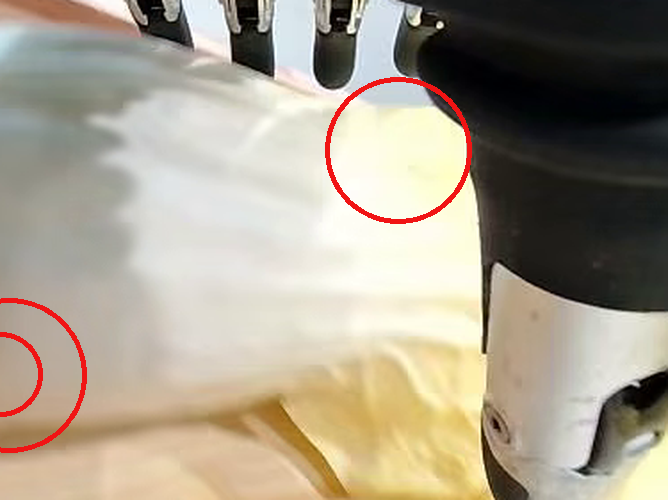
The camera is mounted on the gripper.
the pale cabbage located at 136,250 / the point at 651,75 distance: 0.100 m
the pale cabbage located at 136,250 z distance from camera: 0.115 m
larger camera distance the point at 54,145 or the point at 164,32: The point at 164,32
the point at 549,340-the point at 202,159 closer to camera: The point at 549,340
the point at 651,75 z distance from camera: 0.048 m
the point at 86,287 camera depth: 0.111 m
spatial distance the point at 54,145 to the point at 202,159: 0.031 m
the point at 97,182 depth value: 0.112 m
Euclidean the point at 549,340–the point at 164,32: 0.144 m
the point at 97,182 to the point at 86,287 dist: 0.022 m
